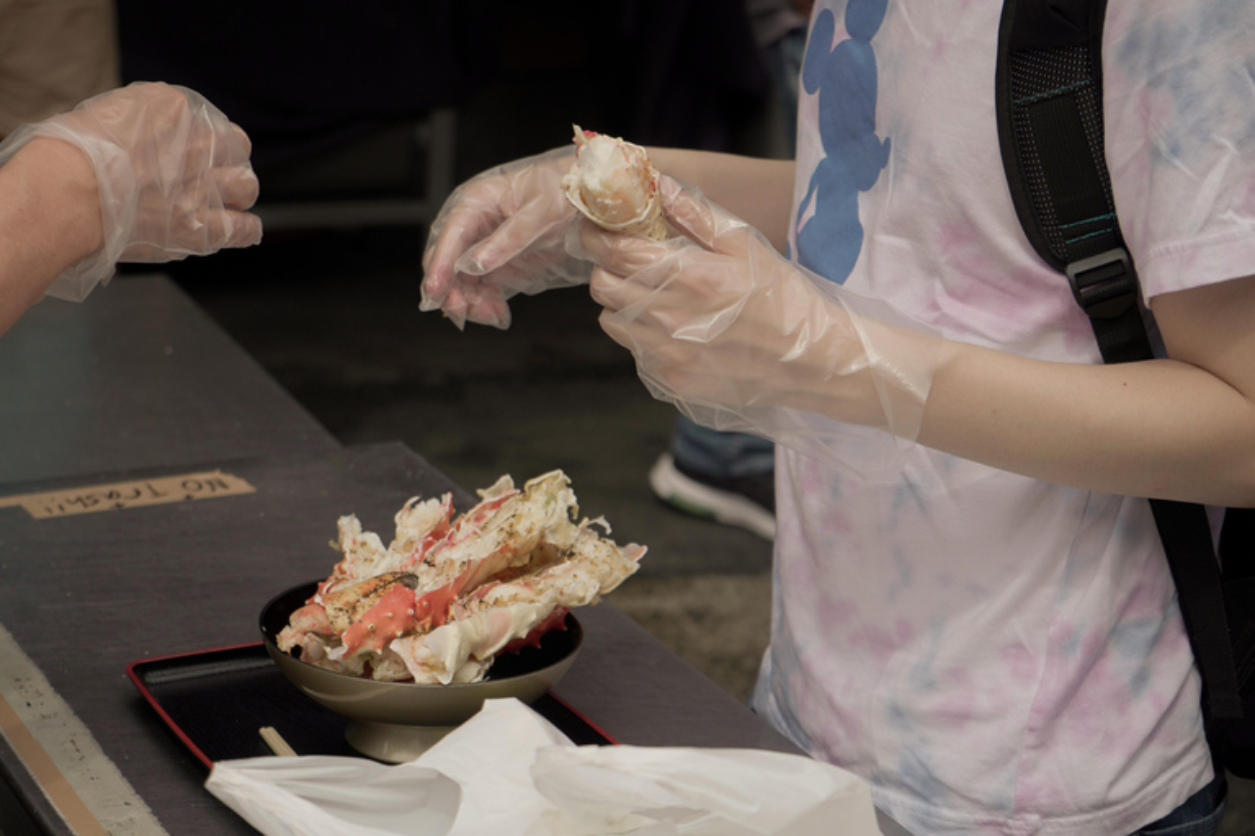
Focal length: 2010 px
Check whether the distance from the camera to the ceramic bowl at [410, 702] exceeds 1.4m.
no
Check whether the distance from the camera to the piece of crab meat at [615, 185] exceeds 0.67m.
yes
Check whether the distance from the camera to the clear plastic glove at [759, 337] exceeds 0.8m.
yes
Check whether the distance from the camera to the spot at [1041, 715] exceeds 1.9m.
no
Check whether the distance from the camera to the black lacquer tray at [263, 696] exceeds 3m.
no
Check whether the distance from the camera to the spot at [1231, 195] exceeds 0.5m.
yes
